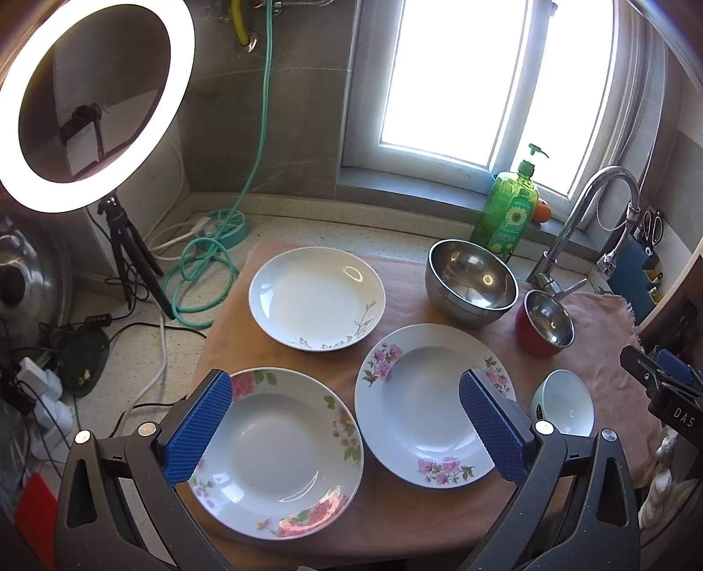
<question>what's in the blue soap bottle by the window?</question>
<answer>the soap bottle is green, not blue</answer>
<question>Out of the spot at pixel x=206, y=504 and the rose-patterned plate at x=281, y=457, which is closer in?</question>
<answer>the spot at pixel x=206, y=504</answer>
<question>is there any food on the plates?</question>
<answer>No, the plates are all empty.</answer>
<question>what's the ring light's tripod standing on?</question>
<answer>the speckled countertop</answer>
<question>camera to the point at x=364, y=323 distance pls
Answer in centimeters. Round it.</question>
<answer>35 centimetres</answer>
